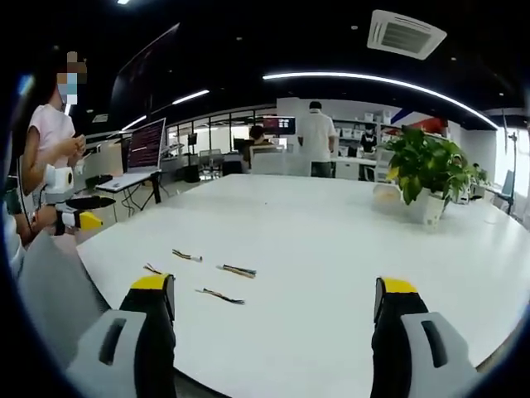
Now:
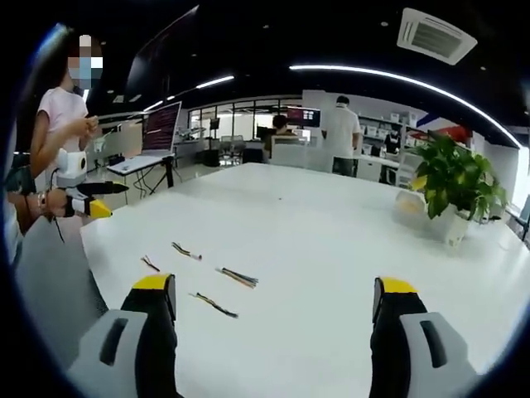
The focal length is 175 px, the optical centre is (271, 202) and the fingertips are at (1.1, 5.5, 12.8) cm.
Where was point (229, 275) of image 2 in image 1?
[230, 270]
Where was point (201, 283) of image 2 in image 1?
[204, 280]
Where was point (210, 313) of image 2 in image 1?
[218, 304]
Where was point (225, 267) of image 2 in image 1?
[226, 264]
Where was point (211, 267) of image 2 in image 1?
[212, 265]
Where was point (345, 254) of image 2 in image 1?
[332, 244]
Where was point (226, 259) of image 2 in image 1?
[224, 257]
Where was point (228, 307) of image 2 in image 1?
[235, 296]
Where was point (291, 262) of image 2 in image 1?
[283, 254]
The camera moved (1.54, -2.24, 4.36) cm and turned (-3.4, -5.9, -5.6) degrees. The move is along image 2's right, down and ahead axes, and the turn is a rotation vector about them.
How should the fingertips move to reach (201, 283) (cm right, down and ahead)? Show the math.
In image 1: (204, 280)
Lens distortion: too large to triangulate
Depth ≈ 25.5 cm
Right of the camera ≈ -11.7 cm
Down from the camera ≈ 13.8 cm
From the fingertips = (right, down, depth) − fingertips = (-11.7, 13.8, 25.5) − (1.1, 5.5, 12.8) = (-12.8, 8.3, 12.7) cm
Is that point where the fingertips would close? no
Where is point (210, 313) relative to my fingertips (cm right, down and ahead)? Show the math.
In image 1: (218, 304)
Lens distortion: too large to triangulate
Depth ≈ 20.3 cm
Right of the camera ≈ -8.7 cm
Down from the camera ≈ 16.0 cm
From the fingertips = (right, down, depth) − fingertips = (-8.7, 16.0, 20.3) − (1.1, 5.5, 12.8) = (-9.8, 10.5, 7.5) cm
Is that point where the fingertips would close? no
